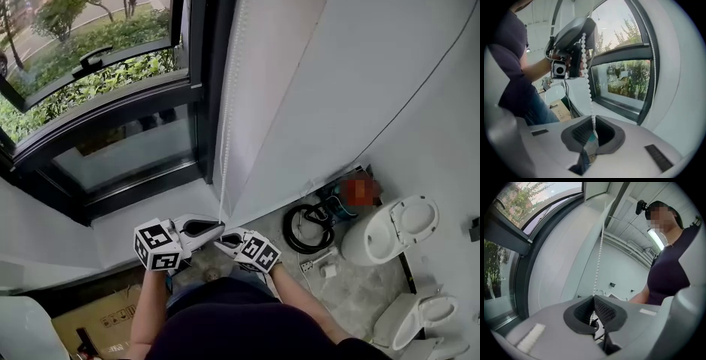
The spot at pixel (605, 58) is at a depth of 17.9 inches.
The depth of the spot at pixel (559, 114) is 21.2 inches.
The distance from the camera to the spot at pixel (625, 117) is 19.5 inches.
Between the spot at pixel (622, 113) and the spot at pixel (597, 72), the more distant from the lens is the spot at pixel (597, 72).
The range from the camera to the spot at pixel (594, 67) is 31.1 inches.
Looking through the camera, the spot at pixel (567, 64) is about 5.1 inches away.
The distance of the spot at pixel (594, 67) from the spot at pixel (559, 114) is about 32.7 inches.
